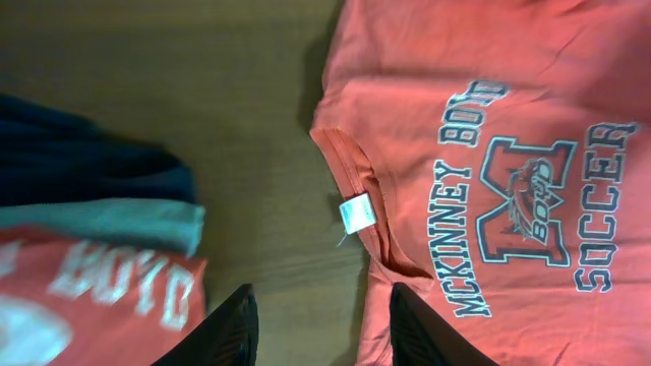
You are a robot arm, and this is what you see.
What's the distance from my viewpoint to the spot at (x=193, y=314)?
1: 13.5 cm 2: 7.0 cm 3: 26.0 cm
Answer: 3
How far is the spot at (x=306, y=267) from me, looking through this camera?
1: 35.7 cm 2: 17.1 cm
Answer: 1
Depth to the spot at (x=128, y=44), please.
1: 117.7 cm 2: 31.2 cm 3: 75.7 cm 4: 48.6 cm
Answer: 2
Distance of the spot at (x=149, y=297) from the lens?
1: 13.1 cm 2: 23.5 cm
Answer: 2
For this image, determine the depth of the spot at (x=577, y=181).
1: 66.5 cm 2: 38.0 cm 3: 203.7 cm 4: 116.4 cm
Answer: 2
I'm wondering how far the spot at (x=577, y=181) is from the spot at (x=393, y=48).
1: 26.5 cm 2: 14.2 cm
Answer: 1
